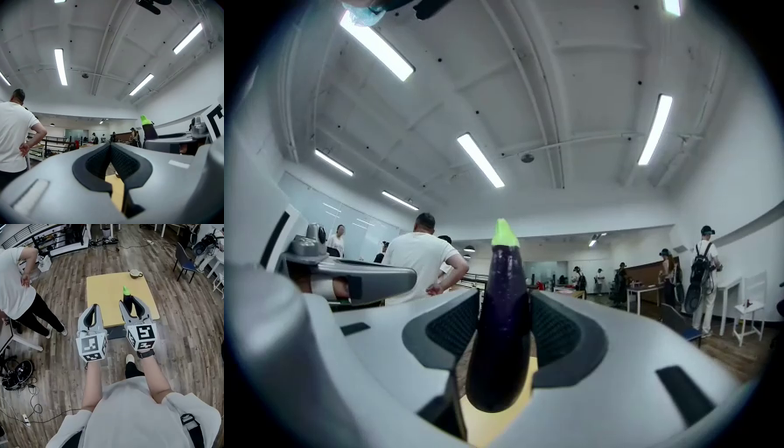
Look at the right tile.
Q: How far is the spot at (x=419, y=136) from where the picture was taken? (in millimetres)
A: Looks like 2332 mm.
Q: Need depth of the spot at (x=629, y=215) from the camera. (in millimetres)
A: The camera is 2470 mm from the spot at (x=629, y=215).
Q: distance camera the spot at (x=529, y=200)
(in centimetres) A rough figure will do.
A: Roughly 371 cm from the viewpoint.
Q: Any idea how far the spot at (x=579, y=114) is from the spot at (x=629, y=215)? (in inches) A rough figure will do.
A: Looks like 98 in.
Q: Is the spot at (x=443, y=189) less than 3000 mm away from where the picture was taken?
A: No
